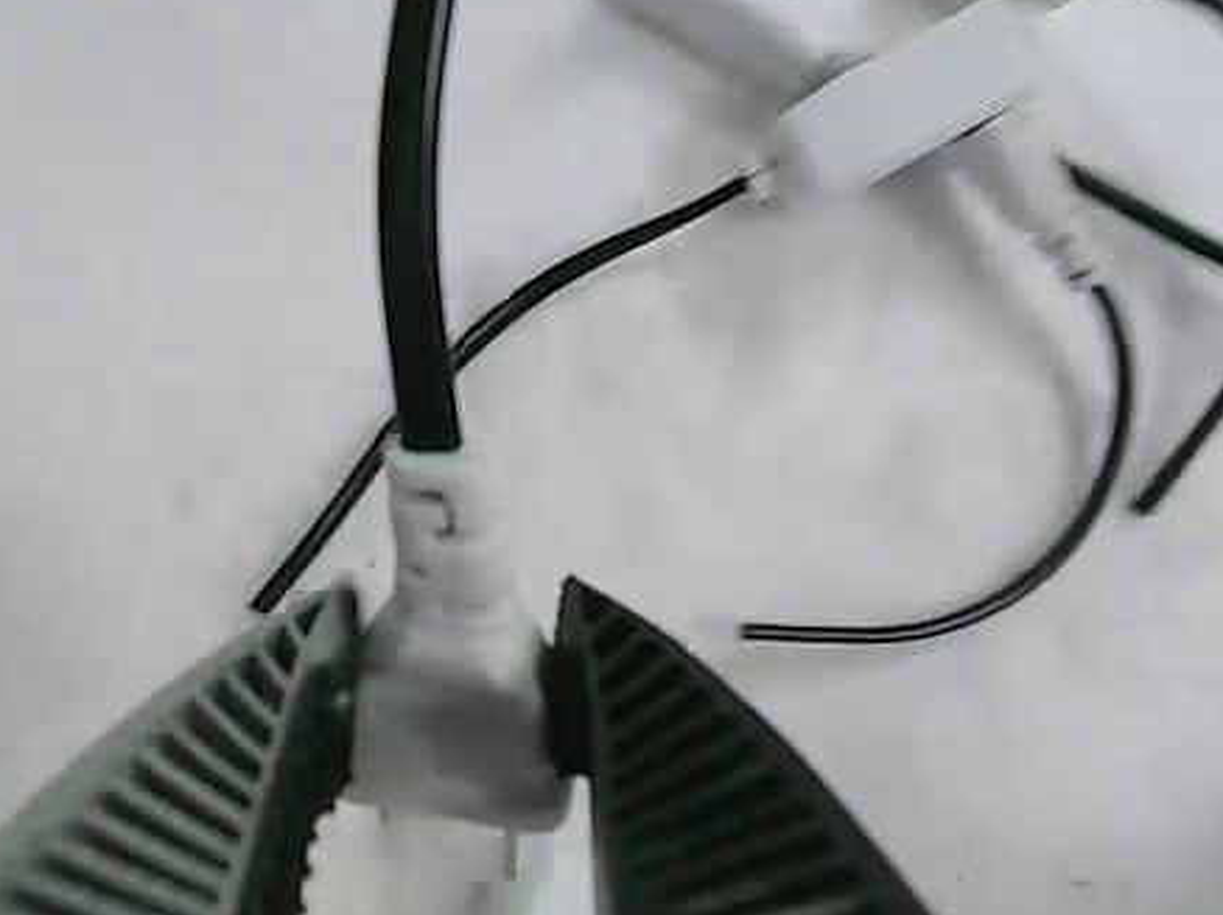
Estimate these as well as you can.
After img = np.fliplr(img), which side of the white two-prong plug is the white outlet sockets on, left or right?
left
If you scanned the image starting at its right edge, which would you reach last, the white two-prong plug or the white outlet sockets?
the white two-prong plug
